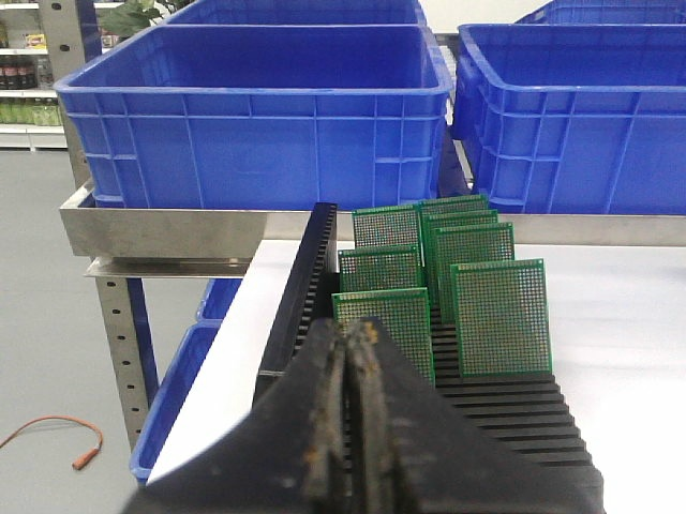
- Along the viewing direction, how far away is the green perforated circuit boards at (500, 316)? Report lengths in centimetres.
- 35.3 centimetres
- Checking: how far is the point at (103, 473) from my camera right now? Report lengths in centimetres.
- 122.9 centimetres
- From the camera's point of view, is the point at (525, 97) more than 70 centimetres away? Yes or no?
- No
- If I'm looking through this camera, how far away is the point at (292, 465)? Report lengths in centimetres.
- 6.2 centimetres
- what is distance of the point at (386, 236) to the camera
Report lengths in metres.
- 0.475 metres
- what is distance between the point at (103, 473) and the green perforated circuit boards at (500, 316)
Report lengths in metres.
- 1.208 metres
